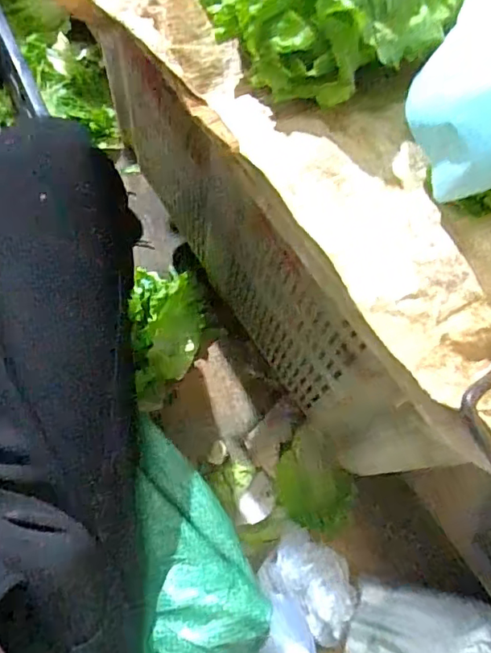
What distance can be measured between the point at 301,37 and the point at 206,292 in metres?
0.514

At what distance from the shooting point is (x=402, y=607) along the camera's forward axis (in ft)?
2.453

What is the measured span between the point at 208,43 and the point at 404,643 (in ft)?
2.411

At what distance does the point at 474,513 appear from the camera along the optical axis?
73.4 cm

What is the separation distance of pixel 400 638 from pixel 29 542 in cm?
58.8

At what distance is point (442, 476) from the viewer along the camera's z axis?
0.754 metres

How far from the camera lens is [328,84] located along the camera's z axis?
35.5 cm

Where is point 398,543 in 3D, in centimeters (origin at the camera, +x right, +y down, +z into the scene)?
(20.2, 28.9, 77.1)

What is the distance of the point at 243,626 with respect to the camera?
40.1 cm

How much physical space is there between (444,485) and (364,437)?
0.267 meters

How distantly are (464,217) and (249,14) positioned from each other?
0.616 feet

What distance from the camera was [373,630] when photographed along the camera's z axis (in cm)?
73.6

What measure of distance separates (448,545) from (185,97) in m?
0.648

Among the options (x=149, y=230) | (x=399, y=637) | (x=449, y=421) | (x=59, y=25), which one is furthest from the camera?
(x=59, y=25)

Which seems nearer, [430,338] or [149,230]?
[430,338]

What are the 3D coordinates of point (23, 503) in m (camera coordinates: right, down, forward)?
(-0.137, 0.108, 0.333)

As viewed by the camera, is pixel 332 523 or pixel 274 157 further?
pixel 332 523

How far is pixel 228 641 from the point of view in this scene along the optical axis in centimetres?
39.7

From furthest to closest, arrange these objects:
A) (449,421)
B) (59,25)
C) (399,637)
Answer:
1. (59,25)
2. (399,637)
3. (449,421)

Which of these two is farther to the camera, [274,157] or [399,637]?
[399,637]

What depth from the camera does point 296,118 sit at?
37.2 centimetres

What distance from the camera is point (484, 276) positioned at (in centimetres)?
35.5

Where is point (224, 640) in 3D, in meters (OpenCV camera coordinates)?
(-0.016, 0.220, 0.396)
